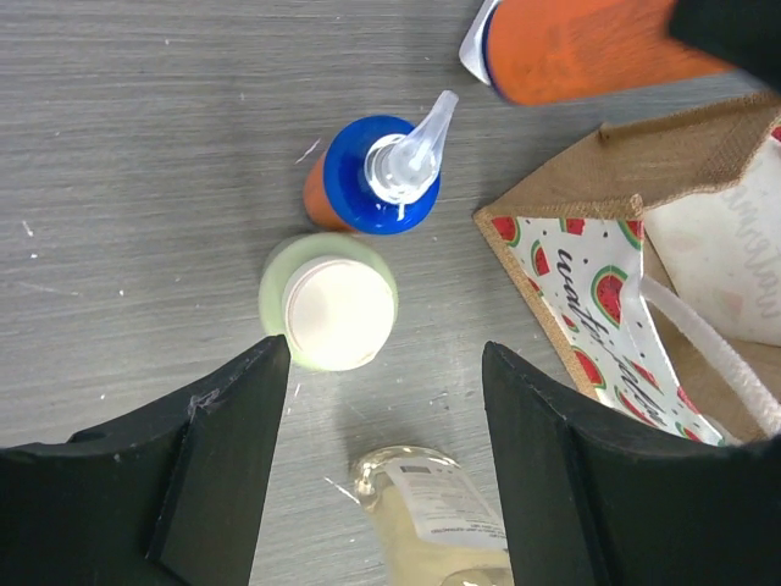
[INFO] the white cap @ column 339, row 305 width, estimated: 47 mm
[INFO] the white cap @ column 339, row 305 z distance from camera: 198 mm
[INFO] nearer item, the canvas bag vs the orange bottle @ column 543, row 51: The orange bottle
